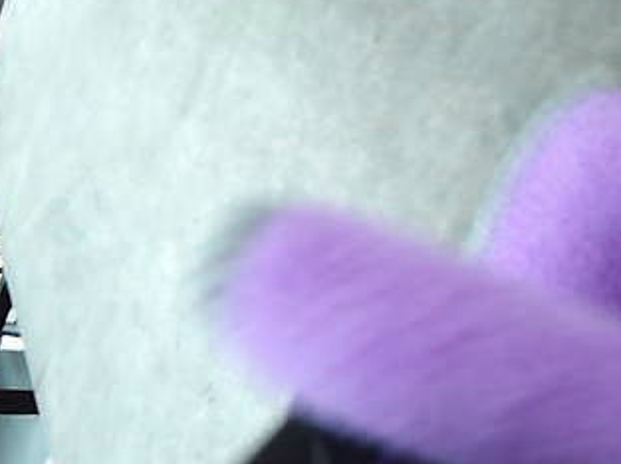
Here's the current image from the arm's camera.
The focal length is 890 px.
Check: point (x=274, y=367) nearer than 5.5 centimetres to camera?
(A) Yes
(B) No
(B)
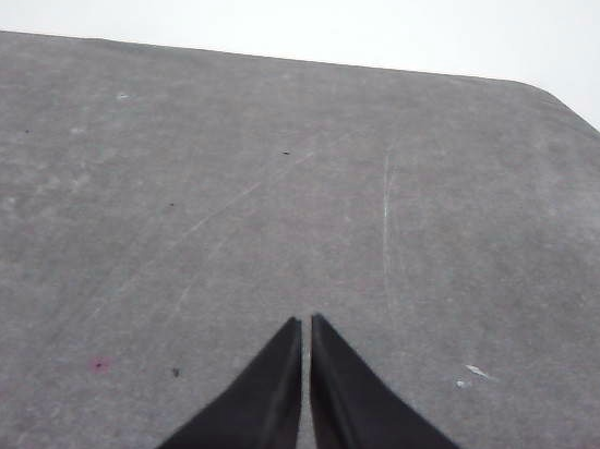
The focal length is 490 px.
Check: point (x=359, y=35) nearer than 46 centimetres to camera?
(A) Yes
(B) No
(B)
